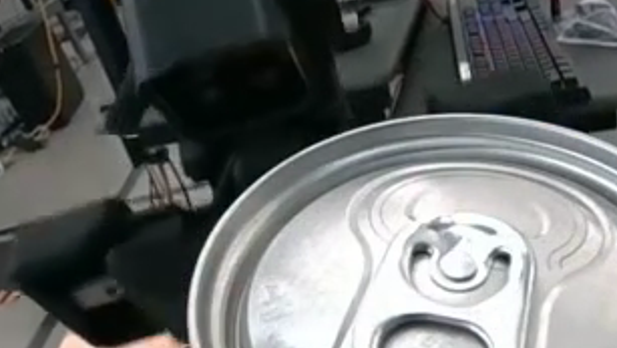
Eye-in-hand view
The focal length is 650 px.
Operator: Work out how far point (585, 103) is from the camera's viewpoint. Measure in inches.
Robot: 30.2 inches from the camera.
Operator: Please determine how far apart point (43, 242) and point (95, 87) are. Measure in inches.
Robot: Around 183.9 inches.
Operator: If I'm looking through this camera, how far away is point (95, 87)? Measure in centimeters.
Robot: 466.1 centimeters from the camera.
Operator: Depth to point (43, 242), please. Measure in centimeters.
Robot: Point (43, 242) sits about 22.2 centimeters away.
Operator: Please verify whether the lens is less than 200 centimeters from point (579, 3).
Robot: Yes.
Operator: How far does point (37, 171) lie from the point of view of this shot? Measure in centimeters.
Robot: That's 370.2 centimeters.
